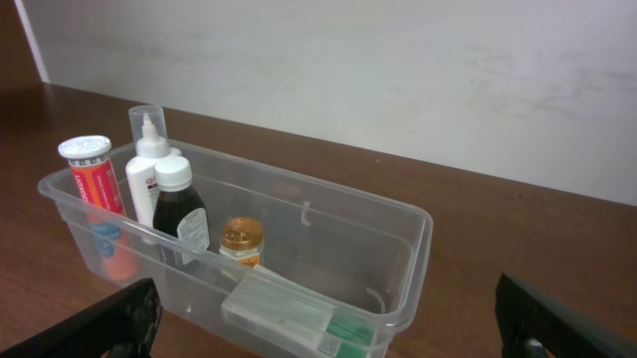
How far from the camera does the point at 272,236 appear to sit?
35.8cm

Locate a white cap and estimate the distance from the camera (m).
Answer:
[85,147], 0.251 m

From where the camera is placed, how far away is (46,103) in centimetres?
74.1

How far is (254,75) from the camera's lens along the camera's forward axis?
25.96 inches

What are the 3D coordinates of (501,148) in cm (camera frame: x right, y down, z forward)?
(32.0, -5.0, 55.3)

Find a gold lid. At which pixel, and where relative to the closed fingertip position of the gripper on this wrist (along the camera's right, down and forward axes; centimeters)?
(241, 239), offset (-7.1, 2.4, 21.6)

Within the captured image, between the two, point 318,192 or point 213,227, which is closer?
point 318,192

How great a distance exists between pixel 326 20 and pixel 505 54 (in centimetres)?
29.4

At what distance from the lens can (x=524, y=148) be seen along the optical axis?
21.28 inches

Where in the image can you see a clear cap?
(148,123)

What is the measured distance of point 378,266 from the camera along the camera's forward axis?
0.993 feet

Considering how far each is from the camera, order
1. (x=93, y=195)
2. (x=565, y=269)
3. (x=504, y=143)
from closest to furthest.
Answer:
(x=93, y=195) < (x=565, y=269) < (x=504, y=143)

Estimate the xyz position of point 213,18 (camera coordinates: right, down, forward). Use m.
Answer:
(-0.203, -0.317, 0.636)

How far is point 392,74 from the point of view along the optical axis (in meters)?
0.564

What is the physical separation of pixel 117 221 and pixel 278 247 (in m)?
0.168

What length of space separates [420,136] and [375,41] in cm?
18.7

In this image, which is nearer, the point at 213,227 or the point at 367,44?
the point at 213,227

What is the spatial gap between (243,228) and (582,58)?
0.529 metres

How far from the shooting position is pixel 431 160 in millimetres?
607

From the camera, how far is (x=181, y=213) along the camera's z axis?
11.77 inches
